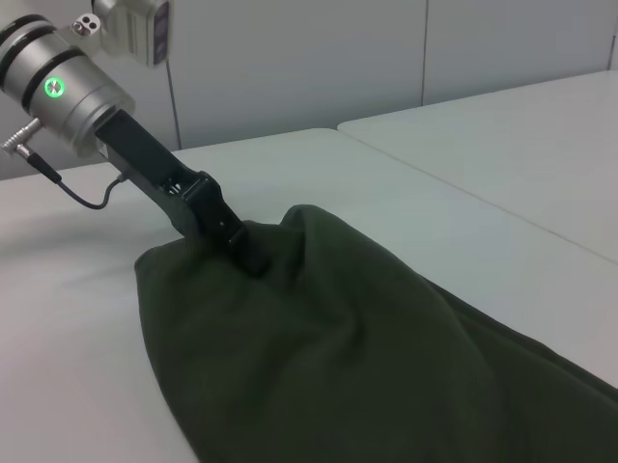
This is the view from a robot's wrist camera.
distance from camera to point (568, 196) (m):
0.583
further back: point (401, 150) or point (489, 281):
point (401, 150)
direct distance point (489, 281)–point (237, 324) (m):
0.193
point (70, 308) camera depth (m):
0.441
